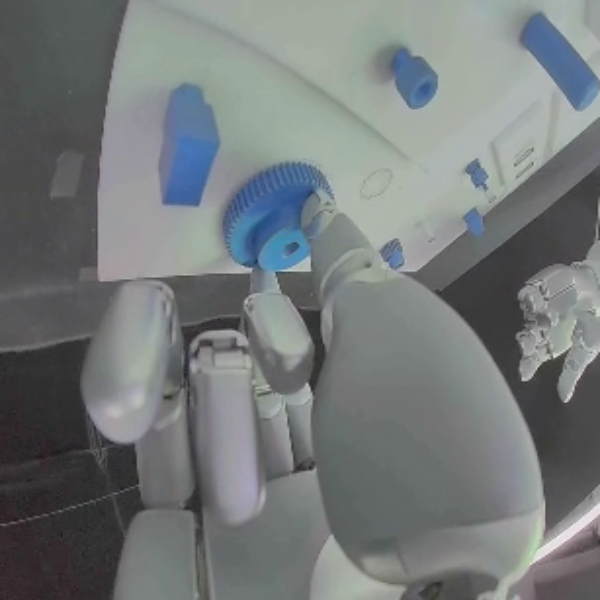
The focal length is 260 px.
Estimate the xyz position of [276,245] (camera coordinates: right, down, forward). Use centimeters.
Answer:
(-1.1, -2.1, 12.6)

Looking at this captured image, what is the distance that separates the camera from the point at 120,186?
88mm

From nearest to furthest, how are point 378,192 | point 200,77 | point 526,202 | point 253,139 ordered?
point 200,77, point 253,139, point 378,192, point 526,202

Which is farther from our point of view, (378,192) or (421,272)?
(421,272)

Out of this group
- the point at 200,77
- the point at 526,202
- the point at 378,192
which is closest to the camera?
the point at 200,77

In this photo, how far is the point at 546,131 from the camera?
159 mm

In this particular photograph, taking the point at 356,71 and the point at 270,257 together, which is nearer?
the point at 356,71

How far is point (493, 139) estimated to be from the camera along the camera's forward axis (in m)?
0.16

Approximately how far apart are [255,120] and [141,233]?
2.67 inches

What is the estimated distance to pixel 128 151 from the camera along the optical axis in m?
0.08

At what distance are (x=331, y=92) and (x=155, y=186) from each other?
7.4 cm

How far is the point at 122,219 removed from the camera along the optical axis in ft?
0.33

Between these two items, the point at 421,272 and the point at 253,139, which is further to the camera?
the point at 421,272

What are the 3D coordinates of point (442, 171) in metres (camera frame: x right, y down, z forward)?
(0.106, -0.081, 0.172)

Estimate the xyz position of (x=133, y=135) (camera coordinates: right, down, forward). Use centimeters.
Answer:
(-5.9, -4.5, 7.6)

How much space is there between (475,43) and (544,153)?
235mm

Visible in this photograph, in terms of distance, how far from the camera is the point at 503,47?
0.236ft

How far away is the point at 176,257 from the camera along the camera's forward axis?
0.461 feet

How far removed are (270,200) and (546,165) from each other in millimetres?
373

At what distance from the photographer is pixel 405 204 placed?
19.6cm

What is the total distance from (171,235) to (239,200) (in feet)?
0.13

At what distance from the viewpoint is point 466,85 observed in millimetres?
89

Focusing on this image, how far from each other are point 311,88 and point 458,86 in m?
0.07
